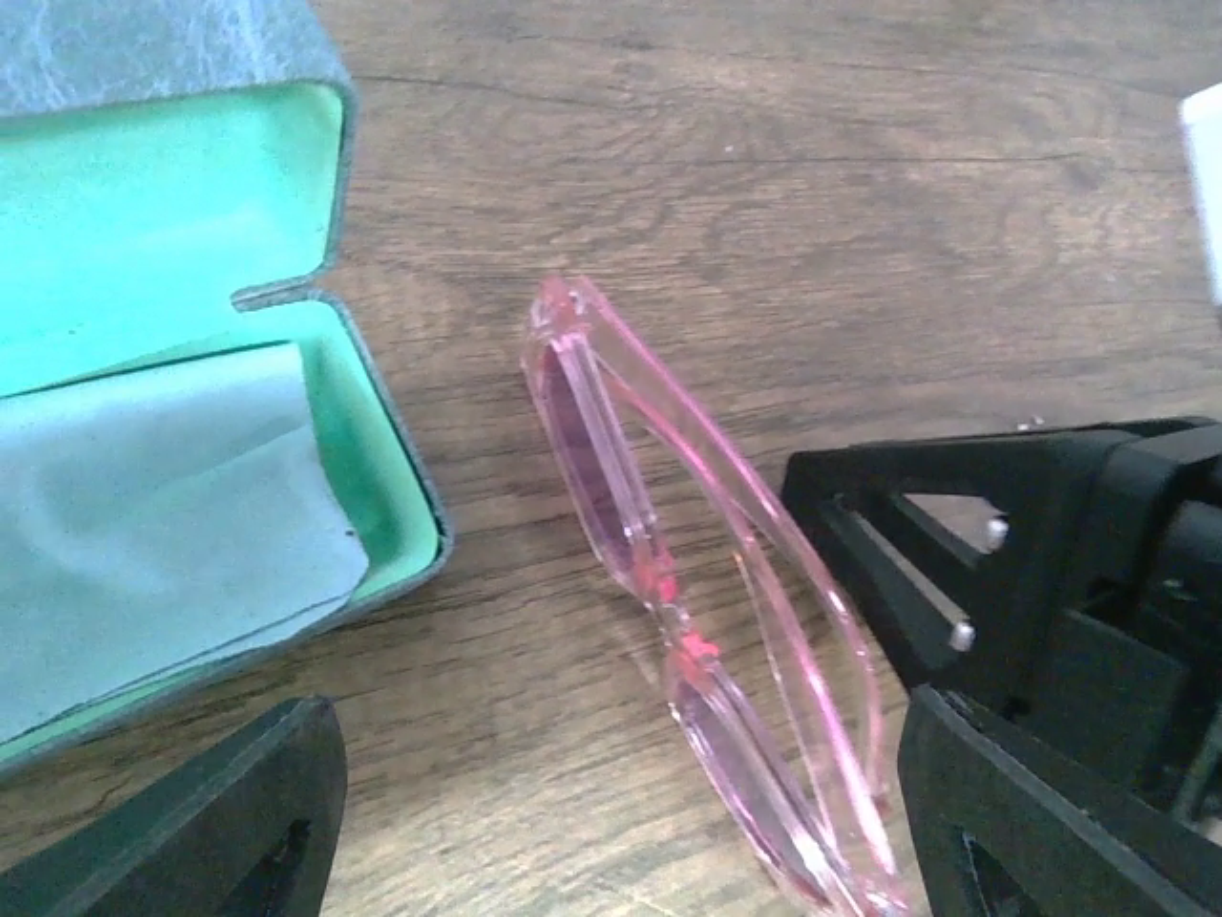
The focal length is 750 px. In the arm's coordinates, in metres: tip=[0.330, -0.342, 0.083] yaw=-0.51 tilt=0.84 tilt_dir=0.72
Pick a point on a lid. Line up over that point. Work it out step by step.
Lid: pixel (134, 272)
Spot straight below the gripper: (503, 735)
Error right in the image ≈ -0.078 m
Error up in the image ≈ 0.080 m
Image right, in the arm's axes = (cos(yaw), sin(yaw)) = (cos(-0.51), sin(-0.51)) = (0.873, -0.488)
Image up, in the arm's axes = (-sin(yaw), cos(yaw)) = (0.488, 0.873)
Move = error right · image right + error up · image up = -0.078 · (0.873, -0.488) + 0.080 · (0.488, 0.873) = (-0.029, 0.108) m
Target = tip + move = (0.330, -0.342) + (-0.029, 0.108) = (0.301, -0.234) m
Length of the move = √((-0.029)² + 0.108²) = 0.112 m
Lined up already (within 0.02 m)? 0.112 ≥ 0.02, so no
